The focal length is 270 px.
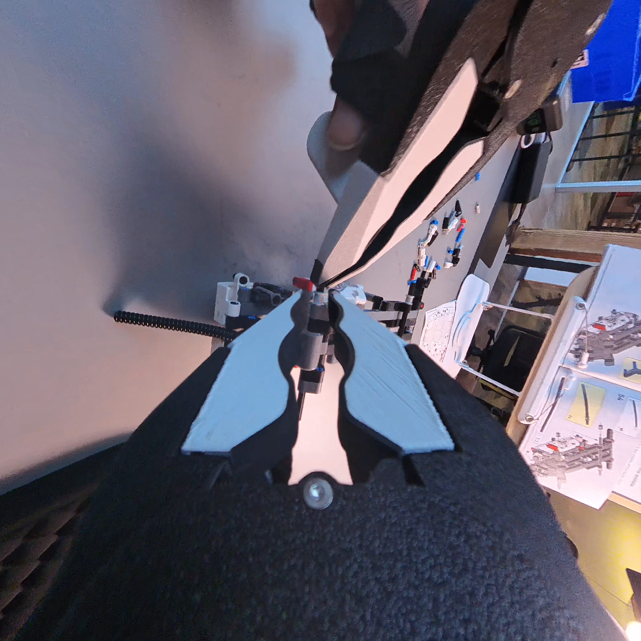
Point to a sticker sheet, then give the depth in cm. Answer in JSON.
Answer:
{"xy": [438, 329], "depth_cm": 48.6}

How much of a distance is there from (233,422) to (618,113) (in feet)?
17.798

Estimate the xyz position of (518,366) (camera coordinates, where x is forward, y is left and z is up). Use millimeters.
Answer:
(2099, -1549, -356)

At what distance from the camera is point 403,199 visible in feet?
0.444

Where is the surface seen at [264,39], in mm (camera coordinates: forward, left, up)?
(170, 35, 178)

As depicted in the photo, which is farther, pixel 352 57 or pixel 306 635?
pixel 352 57

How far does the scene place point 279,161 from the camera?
0.659ft

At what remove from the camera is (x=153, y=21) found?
0.136m

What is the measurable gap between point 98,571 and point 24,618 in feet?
0.754

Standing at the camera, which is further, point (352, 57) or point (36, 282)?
point (36, 282)

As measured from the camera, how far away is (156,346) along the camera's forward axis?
7.21 inches

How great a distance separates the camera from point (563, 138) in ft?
9.251

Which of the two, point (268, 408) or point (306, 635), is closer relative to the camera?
point (306, 635)

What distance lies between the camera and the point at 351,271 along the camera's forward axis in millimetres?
147

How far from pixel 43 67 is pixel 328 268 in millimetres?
152

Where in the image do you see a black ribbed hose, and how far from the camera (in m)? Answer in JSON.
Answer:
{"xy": [173, 324], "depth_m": 0.156}

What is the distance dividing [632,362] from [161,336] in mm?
603

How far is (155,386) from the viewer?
191mm

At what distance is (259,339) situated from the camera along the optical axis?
0.099m

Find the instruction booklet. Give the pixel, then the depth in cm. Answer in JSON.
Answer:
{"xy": [589, 381], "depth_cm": 41.0}
